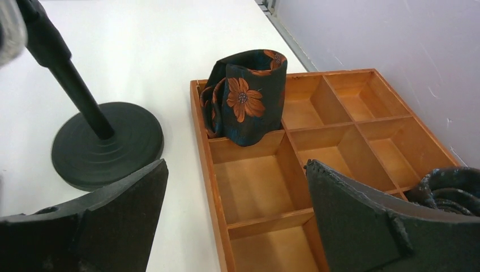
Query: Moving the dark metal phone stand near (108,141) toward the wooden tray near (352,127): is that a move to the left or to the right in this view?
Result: right
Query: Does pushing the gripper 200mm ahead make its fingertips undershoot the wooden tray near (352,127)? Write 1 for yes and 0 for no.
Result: 0
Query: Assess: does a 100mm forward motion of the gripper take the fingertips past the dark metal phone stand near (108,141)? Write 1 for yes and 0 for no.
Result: 1
